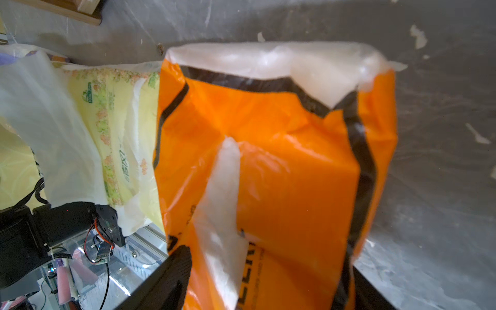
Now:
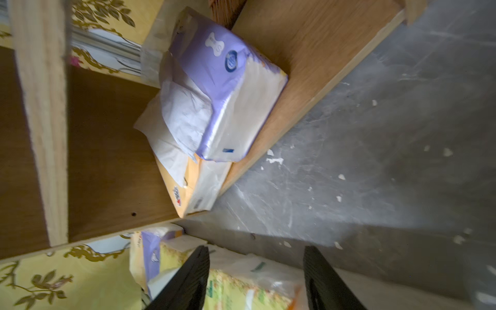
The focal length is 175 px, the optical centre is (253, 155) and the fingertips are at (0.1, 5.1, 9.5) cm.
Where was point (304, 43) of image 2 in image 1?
out of view
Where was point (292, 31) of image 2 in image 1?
out of view
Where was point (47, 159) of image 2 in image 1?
out of view
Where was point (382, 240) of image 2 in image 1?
[313, 17]
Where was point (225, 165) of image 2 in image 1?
out of view
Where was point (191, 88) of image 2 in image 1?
out of view
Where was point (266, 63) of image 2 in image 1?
out of view
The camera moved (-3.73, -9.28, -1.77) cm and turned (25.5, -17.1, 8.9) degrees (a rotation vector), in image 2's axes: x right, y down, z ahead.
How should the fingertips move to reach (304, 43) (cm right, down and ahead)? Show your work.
In image 1: out of view, so can't triangulate
Depth ~ 15.4 cm
Right of the camera ~ 4.5 cm
Down from the camera ~ -9.3 cm
From the fingertips = (right, down, depth) - fingertips = (4.5, -9.3, 15.4) - (0.1, 5.1, 9.5) = (4.4, -14.4, 5.9) cm
Between the fingers? no
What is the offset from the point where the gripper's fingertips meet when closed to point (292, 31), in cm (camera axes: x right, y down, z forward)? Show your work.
In image 1: out of view, so can't triangulate
Depth ~ 16.3 cm
Right of the camera ~ 3.6 cm
Down from the camera ~ -10.9 cm
From the fingertips = (right, down, depth) - fingertips = (3.6, -10.9, 16.3) - (0.1, 5.1, 9.5) = (3.5, -16.0, 6.8) cm
Between the fingers? no
